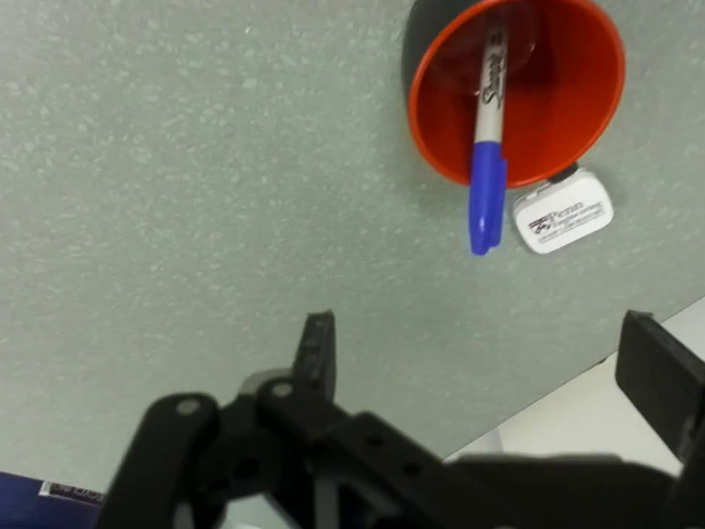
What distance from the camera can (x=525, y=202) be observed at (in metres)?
0.35

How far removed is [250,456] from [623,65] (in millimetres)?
202

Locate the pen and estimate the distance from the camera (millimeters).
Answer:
[488, 139], 239 millimeters

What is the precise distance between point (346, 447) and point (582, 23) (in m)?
0.21

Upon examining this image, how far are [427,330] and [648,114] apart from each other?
0.748ft

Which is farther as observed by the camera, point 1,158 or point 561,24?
point 1,158

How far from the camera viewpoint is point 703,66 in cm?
30.2

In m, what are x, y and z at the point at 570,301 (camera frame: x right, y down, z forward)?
(0.178, 0.030, 0.434)

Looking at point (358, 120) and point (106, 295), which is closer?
point (358, 120)

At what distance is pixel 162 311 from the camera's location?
0.42 metres

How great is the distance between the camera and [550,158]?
0.25 m

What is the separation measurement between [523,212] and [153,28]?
0.24m

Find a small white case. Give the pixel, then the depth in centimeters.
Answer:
[564, 212], 35.3 centimeters

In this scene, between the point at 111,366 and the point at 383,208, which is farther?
the point at 111,366

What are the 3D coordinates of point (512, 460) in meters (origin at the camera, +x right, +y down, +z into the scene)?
(0.029, 0.035, 0.096)

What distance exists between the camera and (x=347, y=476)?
8.7 cm

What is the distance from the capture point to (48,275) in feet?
1.29

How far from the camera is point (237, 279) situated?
40.5 centimetres

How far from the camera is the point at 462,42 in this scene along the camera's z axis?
28.2 cm
